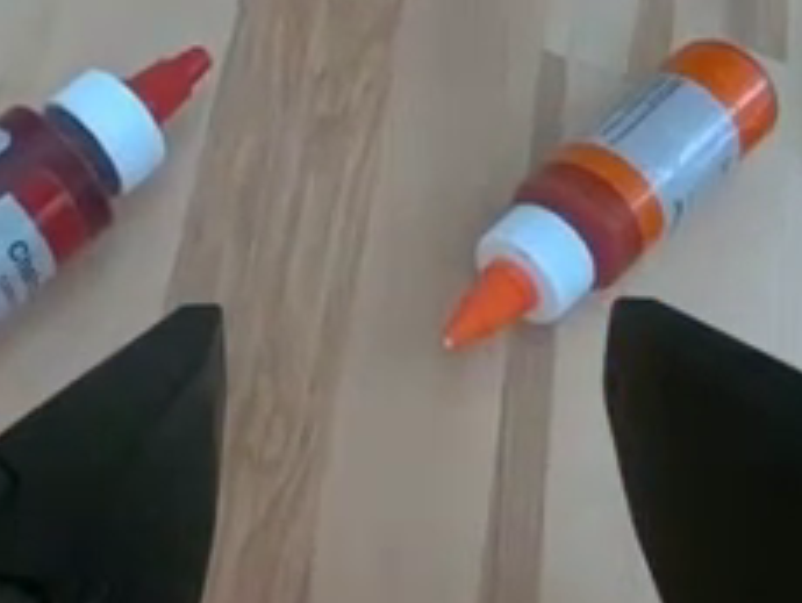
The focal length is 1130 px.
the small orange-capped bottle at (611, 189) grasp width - 3.3 cm
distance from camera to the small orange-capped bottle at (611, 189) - 28.5 cm
